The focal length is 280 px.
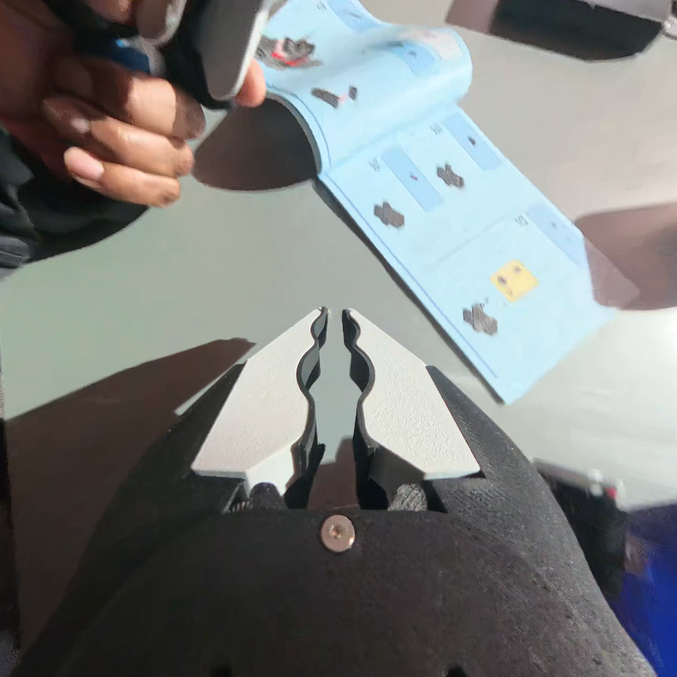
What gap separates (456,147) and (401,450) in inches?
9.27

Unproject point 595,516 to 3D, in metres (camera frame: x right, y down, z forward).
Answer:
(0.098, 0.068, 0.109)

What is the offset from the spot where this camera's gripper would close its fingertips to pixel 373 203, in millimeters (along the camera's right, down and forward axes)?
(26, -80, 46)

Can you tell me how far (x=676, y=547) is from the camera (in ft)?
0.508

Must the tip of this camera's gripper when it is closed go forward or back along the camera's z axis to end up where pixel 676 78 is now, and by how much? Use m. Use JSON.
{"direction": "forward", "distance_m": 0.086}

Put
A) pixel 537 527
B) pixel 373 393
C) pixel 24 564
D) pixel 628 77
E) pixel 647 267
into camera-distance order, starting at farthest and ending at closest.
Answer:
pixel 628 77
pixel 647 267
pixel 24 564
pixel 373 393
pixel 537 527

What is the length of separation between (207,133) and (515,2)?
0.908 ft

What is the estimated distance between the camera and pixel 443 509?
58 mm

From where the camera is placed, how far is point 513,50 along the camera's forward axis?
0.241m

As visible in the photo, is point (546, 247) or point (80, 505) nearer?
point (80, 505)

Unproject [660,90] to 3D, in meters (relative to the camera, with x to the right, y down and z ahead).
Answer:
(0.267, -0.206, 0.235)

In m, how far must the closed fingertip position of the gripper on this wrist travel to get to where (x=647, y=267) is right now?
0.221

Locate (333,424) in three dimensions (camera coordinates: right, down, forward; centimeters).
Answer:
(-0.3, 5.0, 16.5)

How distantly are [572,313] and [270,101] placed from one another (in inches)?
10.49

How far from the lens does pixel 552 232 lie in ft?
0.654

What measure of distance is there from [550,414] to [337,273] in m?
0.157

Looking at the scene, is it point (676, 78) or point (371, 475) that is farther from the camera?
point (676, 78)

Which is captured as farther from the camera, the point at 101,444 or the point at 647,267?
the point at 647,267

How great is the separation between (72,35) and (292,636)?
21.1 centimetres

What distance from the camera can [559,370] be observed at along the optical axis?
0.176 metres

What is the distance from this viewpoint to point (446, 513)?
5.8 centimetres

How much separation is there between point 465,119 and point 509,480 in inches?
10.27

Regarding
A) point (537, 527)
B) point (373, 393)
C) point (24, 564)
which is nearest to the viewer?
point (537, 527)

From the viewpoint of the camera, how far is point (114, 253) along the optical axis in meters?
0.186

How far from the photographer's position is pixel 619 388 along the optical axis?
17.5 centimetres

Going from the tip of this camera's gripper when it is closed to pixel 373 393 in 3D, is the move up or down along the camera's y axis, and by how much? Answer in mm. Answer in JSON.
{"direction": "down", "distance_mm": 31}

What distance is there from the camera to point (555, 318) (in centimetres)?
18.4
